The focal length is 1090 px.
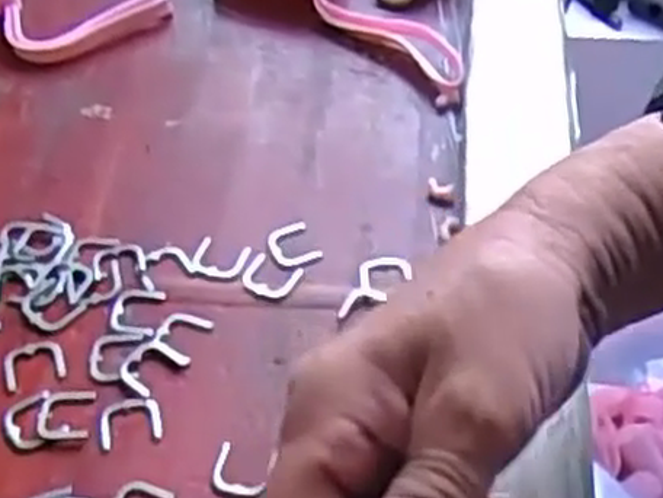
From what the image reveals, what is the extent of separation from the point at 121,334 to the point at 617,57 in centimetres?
95.3

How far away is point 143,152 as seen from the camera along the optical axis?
17.80 inches

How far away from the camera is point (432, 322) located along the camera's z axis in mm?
258

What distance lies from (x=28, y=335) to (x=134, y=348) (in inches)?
1.48

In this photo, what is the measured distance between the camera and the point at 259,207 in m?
0.42

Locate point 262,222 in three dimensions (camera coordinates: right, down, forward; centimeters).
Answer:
(-2.6, -1.0, 41.5)

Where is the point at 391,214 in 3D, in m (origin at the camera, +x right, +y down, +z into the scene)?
(0.024, -0.013, 0.423)

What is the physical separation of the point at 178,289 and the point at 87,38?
148mm

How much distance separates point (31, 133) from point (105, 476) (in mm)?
168

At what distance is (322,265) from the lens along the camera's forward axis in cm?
40.6

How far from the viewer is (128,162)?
0.45 meters

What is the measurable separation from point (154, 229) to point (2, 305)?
0.197 feet

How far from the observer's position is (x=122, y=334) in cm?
38.7

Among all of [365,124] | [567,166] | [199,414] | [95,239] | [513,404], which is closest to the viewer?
[513,404]

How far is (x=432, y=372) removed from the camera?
0.26 m

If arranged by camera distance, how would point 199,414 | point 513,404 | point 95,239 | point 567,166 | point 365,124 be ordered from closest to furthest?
point 513,404 → point 567,166 → point 199,414 → point 95,239 → point 365,124

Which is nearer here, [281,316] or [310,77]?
[281,316]

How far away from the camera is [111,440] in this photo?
36.0 centimetres

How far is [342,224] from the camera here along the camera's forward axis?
1.370 feet

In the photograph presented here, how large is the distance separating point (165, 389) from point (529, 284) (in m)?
0.15

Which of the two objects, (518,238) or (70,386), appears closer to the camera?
(518,238)

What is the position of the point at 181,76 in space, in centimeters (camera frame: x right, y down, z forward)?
(-6.6, -7.6, 48.1)

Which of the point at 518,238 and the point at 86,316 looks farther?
the point at 86,316
